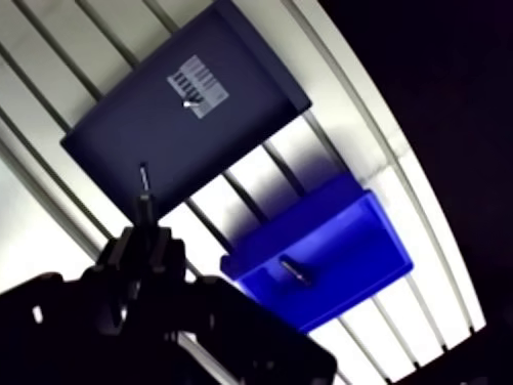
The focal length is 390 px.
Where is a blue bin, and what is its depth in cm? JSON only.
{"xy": [316, 261], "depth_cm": 42.9}
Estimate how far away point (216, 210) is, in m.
0.412
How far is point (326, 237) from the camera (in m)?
0.416
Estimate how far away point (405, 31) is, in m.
1.083
